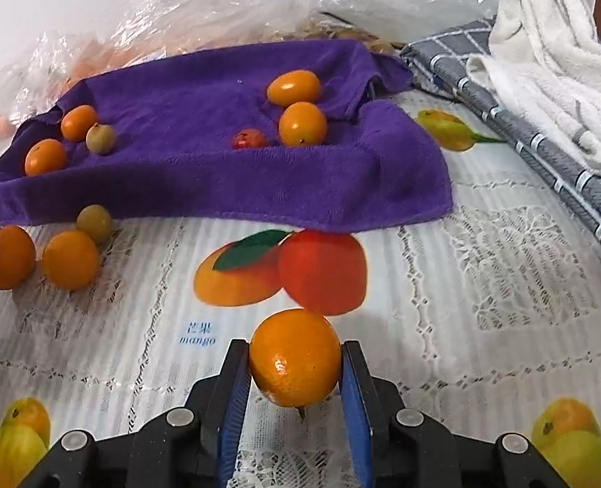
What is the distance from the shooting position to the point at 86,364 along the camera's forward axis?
0.140 m

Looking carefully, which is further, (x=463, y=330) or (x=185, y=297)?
(x=185, y=297)

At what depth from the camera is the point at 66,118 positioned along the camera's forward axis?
275 mm

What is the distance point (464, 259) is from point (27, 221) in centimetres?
30.0

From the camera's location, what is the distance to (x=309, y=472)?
0.106 meters

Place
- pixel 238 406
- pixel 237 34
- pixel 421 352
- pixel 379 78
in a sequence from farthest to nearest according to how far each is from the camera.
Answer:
pixel 237 34
pixel 379 78
pixel 421 352
pixel 238 406

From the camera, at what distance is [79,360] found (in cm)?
14.2

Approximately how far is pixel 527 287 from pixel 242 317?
0.138 metres

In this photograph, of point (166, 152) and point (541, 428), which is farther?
point (166, 152)

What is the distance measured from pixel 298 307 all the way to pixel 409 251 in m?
0.061

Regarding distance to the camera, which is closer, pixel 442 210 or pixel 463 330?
pixel 463 330

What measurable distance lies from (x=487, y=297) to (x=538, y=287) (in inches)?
1.26

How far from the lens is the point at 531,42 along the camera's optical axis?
0.203 metres

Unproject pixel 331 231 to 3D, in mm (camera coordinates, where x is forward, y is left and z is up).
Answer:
(181, -16, 6)

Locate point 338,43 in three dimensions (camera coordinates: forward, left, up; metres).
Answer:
(0.298, -0.037, 0.192)

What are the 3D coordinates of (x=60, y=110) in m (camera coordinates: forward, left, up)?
(0.301, 0.260, 0.149)

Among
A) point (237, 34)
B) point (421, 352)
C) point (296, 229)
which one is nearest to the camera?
point (421, 352)

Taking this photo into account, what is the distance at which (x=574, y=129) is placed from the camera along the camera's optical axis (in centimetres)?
17.4

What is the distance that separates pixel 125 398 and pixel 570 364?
0.198m

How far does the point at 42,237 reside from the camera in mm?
207

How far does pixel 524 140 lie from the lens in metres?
0.200

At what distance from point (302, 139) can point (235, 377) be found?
15.6cm

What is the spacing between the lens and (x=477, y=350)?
130 millimetres
